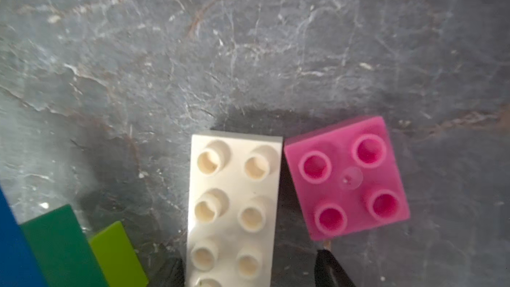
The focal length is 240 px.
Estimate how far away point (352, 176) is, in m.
0.08
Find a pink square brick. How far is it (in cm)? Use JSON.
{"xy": [348, 178], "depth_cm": 7.8}
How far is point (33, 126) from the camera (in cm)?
11.9
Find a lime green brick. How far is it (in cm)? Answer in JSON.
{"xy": [117, 263], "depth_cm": 10.5}
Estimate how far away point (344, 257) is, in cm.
9.9
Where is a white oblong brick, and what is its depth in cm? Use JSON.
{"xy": [232, 226], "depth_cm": 8.5}
